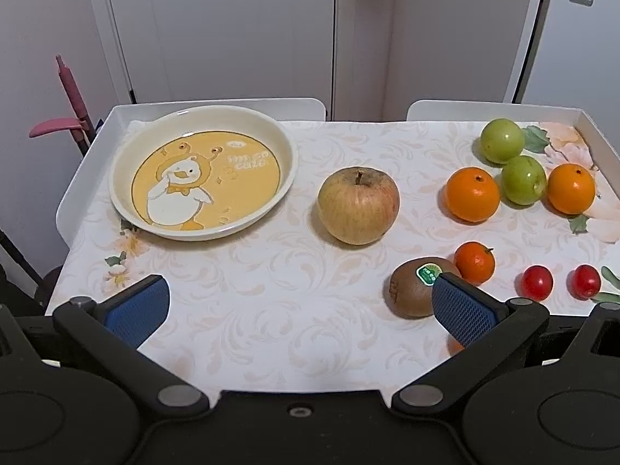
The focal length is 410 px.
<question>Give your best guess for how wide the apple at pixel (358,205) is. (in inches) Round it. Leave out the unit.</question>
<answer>3</answer>
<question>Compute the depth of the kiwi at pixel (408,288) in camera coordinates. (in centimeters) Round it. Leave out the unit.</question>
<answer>31</answer>
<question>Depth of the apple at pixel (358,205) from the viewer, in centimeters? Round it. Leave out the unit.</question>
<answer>34</answer>
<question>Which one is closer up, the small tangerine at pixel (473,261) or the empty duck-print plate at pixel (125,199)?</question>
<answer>small tangerine</answer>
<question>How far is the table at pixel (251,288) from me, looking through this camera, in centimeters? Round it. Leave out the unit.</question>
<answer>34</answer>
